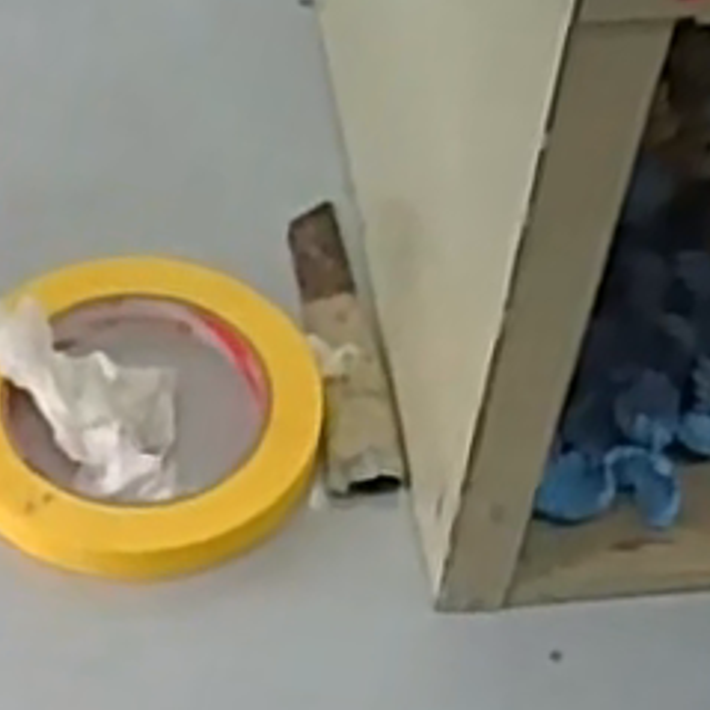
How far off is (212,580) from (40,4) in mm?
242

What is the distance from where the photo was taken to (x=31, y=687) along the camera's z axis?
48.1cm

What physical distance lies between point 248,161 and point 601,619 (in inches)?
8.00

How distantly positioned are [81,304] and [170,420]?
0.150ft

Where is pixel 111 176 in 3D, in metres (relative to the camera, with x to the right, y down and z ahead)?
(-0.080, -0.058, 0.591)

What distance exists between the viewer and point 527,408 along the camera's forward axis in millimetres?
432

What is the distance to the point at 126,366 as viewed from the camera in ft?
1.740

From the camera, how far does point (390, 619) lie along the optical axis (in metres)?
0.499

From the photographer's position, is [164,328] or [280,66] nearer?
[164,328]

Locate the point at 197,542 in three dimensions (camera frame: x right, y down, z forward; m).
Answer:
(-0.044, 0.052, 0.497)

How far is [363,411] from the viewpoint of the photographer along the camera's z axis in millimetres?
537

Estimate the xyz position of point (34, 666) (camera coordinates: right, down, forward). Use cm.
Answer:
(-8.9, 8.6, 48.6)

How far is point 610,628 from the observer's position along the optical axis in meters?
0.500

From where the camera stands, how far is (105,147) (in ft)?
1.968

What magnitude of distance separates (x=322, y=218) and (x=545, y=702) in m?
0.189

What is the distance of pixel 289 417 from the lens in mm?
525

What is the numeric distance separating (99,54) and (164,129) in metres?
0.041

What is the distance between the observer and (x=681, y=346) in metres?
0.523

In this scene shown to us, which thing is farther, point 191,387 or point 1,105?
point 1,105

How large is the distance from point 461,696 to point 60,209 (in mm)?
210
